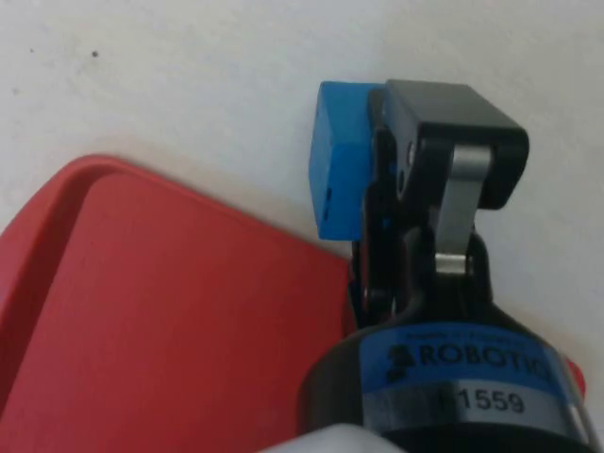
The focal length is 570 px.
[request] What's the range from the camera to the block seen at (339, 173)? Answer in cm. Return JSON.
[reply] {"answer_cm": 23.7}
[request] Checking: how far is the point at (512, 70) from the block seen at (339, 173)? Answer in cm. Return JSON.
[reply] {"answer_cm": 12.6}
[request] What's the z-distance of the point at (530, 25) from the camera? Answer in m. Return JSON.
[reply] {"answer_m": 0.289}
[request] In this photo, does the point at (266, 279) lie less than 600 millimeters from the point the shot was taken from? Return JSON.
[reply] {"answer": true}
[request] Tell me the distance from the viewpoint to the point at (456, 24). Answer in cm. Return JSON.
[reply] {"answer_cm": 28.7}
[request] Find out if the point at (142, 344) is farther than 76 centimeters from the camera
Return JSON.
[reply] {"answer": false}
